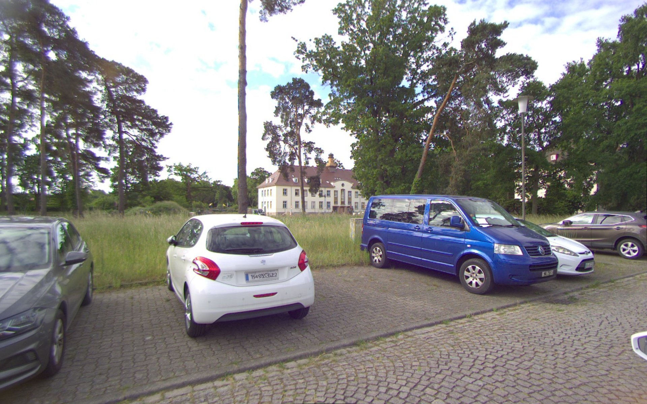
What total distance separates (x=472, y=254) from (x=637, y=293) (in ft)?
10.0

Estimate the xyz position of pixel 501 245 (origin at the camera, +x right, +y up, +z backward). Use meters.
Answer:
(3.31, -0.74, -6.24)

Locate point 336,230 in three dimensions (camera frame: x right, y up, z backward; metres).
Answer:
(0.36, -0.83, -10.95)

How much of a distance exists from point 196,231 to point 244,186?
13.1 m

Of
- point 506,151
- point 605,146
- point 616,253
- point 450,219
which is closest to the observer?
point 450,219

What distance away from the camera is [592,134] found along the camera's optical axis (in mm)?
45675

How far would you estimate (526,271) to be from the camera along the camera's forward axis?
613 centimetres

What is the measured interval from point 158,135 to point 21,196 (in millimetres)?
59097

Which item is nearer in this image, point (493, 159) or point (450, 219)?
point (450, 219)

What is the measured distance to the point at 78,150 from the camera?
45541 millimetres

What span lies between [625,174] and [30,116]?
2668 inches

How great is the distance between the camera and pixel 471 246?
6.59m

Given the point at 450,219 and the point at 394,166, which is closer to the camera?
the point at 450,219

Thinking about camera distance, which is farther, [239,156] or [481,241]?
[239,156]

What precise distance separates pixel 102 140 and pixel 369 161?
112ft

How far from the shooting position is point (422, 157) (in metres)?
36.2

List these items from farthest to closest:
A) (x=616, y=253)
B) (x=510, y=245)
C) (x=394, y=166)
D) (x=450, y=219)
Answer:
1. (x=394, y=166)
2. (x=616, y=253)
3. (x=450, y=219)
4. (x=510, y=245)

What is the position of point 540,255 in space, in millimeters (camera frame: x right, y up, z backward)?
(4079, -940, -6327)

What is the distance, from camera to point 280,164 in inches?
2072

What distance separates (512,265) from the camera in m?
6.07

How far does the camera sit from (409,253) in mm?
7975

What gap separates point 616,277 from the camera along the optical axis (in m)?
8.16

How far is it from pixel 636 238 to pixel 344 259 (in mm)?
10306
